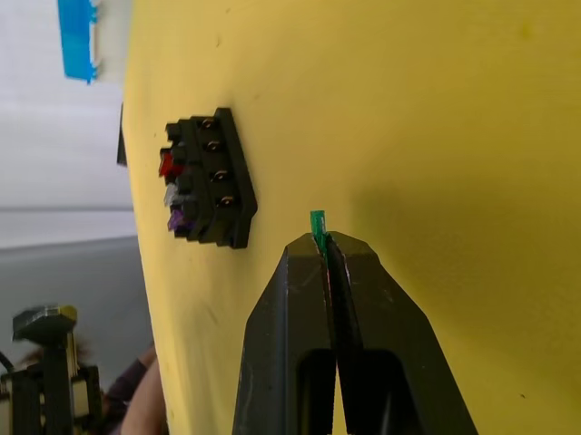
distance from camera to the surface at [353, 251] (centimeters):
8.5
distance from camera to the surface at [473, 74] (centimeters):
7.2
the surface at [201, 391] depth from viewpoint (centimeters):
29.9
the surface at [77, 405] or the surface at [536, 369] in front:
surface at [536, 369]
